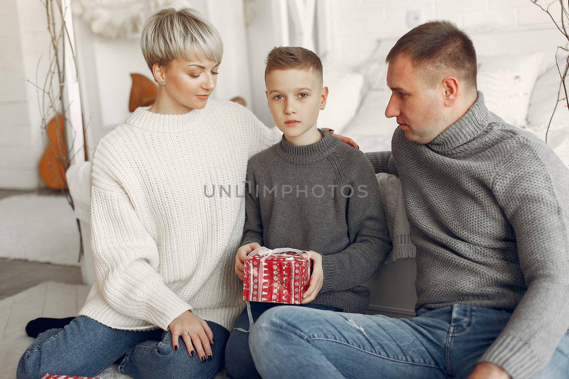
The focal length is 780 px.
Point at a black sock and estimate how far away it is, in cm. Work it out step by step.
Location: (45, 325)
Endpoints: (25, 329), (74, 318)
Size in pixels = √((74 − 25)² + (329 − 318)²) = 50 px
True size ≈ 15.8 cm
Distance from the camera = focal length × true size ÷ size in pixels = 780 × 15.8 ÷ 50 = 246.5 cm
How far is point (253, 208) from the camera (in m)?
2.19
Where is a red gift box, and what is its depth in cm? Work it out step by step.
Location: (276, 275)
Endpoints: (243, 279), (309, 271)
Size in pixels = √((309 − 243)² + (279 − 271)²) = 66 px
True size ≈ 16.5 cm
Distance from the camera = focal length × true size ÷ size in pixels = 780 × 16.5 ÷ 66 = 195.0 cm
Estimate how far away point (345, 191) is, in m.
2.07
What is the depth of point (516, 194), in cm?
173.5
